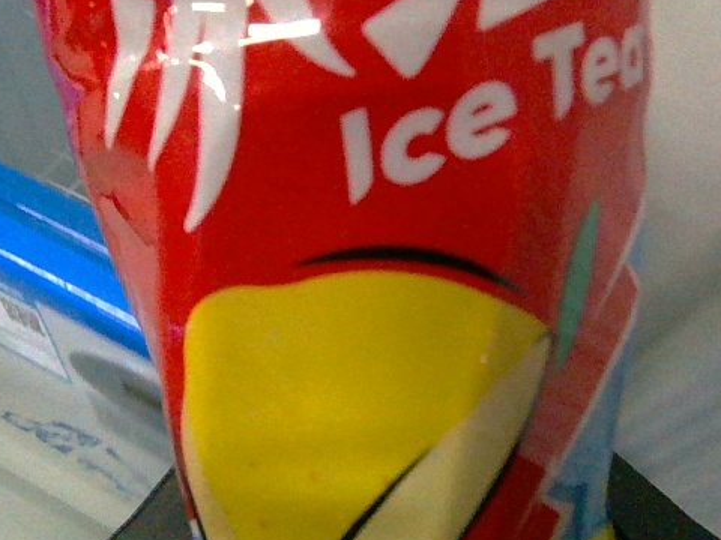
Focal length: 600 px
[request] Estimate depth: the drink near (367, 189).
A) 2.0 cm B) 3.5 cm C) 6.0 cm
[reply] C) 6.0 cm
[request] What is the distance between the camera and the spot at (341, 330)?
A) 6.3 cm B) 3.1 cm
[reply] A) 6.3 cm
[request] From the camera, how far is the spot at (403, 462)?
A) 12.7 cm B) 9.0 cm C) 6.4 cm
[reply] C) 6.4 cm
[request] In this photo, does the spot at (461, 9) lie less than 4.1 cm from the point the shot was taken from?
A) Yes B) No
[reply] B) No
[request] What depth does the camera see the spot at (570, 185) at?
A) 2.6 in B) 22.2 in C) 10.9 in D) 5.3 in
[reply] A) 2.6 in
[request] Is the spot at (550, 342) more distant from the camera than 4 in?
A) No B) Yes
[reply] A) No
